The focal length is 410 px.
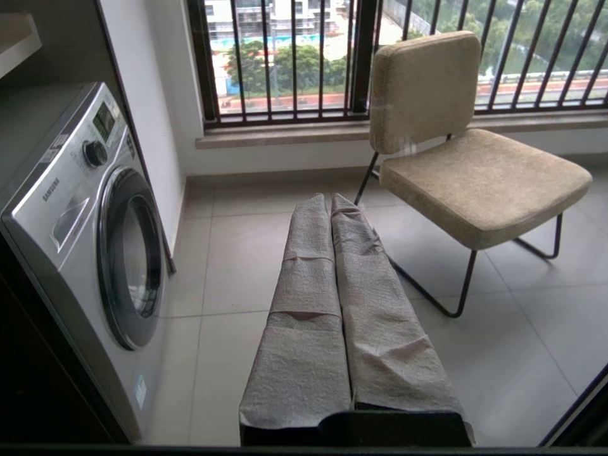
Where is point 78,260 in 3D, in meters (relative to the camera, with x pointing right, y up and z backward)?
(-0.426, -0.062, -0.771)

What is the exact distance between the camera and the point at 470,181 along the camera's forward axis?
1.48m

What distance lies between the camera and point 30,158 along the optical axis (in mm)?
755

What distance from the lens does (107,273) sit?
2.826ft

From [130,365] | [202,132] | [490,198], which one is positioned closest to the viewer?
[130,365]

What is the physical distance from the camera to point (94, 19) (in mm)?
1063

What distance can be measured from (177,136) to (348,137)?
0.81m

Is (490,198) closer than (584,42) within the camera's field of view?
Yes

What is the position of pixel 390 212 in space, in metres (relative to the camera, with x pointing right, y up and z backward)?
(0.402, 0.068, -1.967)

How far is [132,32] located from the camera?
1.35 metres

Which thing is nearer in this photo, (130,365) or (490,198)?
(130,365)

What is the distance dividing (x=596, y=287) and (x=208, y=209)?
1.63 m

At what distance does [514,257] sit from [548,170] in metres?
0.40

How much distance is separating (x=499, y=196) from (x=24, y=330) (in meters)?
1.36

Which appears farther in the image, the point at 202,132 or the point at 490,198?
the point at 202,132

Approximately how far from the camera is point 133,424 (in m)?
1.03

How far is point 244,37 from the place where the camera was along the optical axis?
181.9 cm

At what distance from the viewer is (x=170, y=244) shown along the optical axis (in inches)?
63.96

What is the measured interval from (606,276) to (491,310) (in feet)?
1.73

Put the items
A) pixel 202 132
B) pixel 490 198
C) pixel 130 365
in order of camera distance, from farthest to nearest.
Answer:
pixel 202 132 → pixel 490 198 → pixel 130 365

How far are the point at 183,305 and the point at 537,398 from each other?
1.20 metres

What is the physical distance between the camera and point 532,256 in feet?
5.69

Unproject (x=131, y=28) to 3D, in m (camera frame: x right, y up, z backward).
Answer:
(-0.557, 0.643, -1.340)
